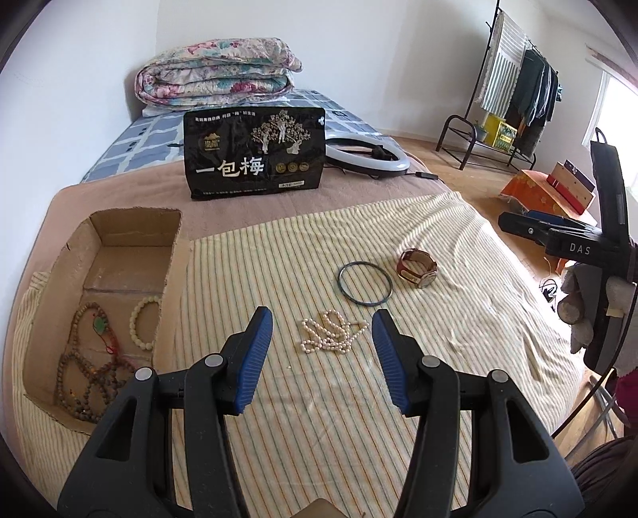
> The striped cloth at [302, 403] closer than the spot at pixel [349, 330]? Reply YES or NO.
YES
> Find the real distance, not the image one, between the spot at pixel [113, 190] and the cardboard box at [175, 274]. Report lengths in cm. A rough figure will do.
34 cm
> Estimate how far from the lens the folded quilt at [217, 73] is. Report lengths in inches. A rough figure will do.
30 in
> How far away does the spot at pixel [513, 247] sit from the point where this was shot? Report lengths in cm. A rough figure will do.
103 cm
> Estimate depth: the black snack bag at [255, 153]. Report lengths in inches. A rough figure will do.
14 in
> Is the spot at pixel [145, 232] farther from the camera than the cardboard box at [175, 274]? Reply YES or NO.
YES
